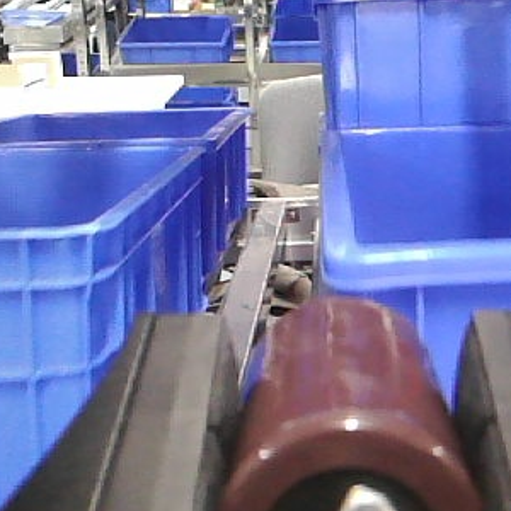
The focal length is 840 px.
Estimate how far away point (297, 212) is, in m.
1.34
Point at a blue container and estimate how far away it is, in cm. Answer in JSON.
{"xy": [494, 51], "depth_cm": 81.9}
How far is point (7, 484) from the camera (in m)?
0.47
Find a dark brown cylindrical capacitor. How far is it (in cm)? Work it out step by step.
Pixel: (348, 426)
Opposite edges: (241, 439), (455, 439)
Size in the image = 455 - 241 = 214 px
Actual size ≈ 2.4 cm
Depth = focal length * actual size / size in the image = 840 * 2.4 / 214 = 9.4 cm
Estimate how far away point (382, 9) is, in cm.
81.6
